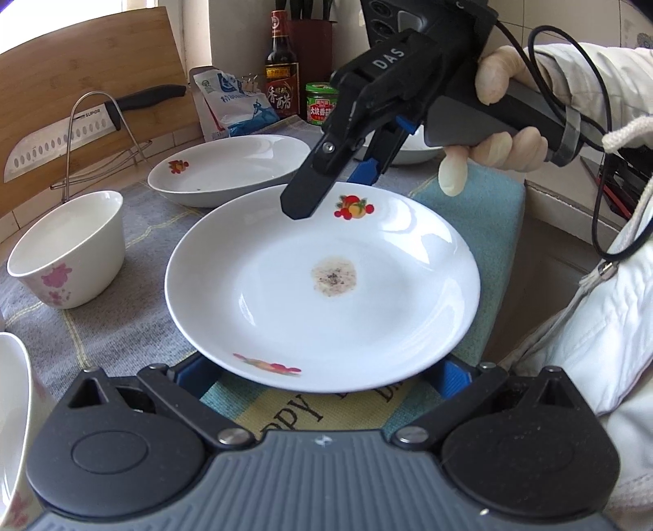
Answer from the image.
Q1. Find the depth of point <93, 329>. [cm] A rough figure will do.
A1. 16 cm.

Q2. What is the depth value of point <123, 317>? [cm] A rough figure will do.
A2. 17 cm.

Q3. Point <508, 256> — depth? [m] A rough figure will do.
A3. 0.22 m.

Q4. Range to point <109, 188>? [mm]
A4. 351 mm.

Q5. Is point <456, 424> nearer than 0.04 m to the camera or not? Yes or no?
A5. No.

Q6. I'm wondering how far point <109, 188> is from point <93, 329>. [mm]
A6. 297 mm.

